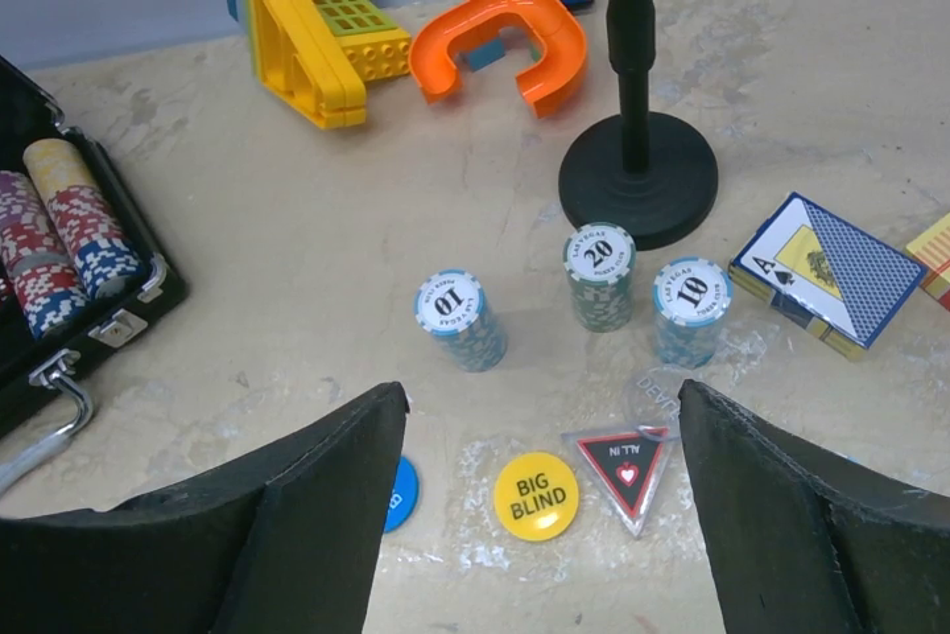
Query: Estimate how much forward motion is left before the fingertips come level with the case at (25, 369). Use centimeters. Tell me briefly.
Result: 16.0 cm more.
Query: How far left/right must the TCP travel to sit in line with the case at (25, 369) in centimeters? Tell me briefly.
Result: For the case at (25, 369): 34.9 cm to the left.
